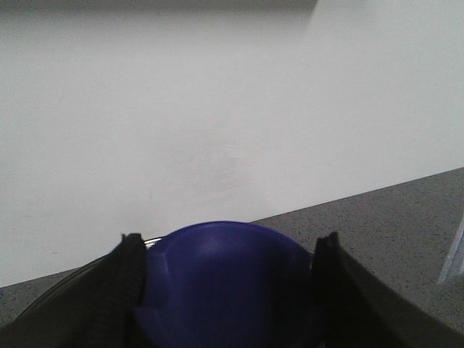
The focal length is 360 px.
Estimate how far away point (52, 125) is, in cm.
31.5
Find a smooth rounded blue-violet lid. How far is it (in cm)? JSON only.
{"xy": [228, 284], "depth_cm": 11.9}
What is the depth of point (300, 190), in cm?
47.5
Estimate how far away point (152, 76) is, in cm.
33.2
